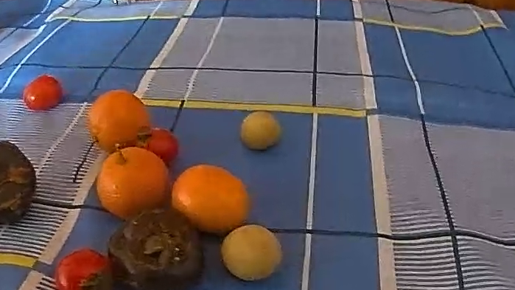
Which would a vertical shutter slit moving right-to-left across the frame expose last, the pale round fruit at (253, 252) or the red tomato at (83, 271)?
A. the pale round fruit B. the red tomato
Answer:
B
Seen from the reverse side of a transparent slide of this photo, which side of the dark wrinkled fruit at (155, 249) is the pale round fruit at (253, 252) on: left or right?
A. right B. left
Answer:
B
